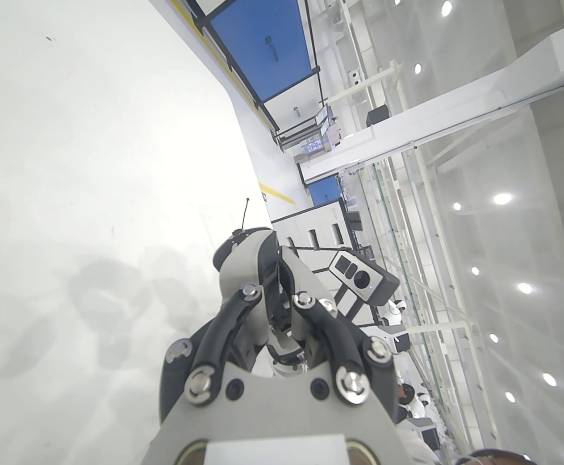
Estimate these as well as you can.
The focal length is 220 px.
Along the camera's viewing axis, the point at [166, 162] is 0.3 m out.
Of the point at [436, 186] and the point at [498, 289], the one farther from the camera is the point at [436, 186].
A string stretched from the point at [390, 136] to the point at [505, 347] would measure 4.2 m.
The point at [480, 193] lies at a distance from the point at [436, 186] of about 1.0 m.
